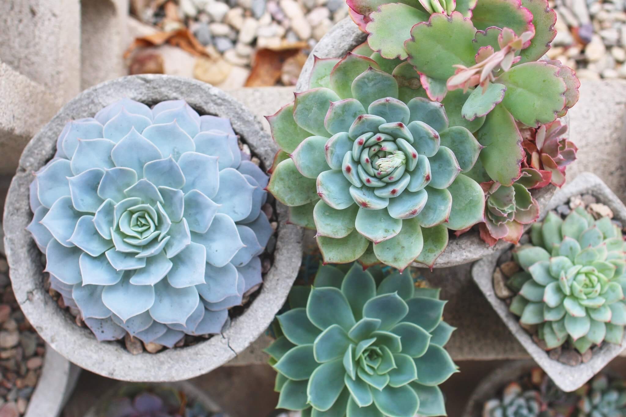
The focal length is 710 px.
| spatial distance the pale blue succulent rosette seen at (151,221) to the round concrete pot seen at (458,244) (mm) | 186 |
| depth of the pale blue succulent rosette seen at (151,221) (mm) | 400 |
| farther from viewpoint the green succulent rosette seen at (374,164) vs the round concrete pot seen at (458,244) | round concrete pot |
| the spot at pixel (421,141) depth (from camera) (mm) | 379 |
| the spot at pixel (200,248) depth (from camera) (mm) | 403 |
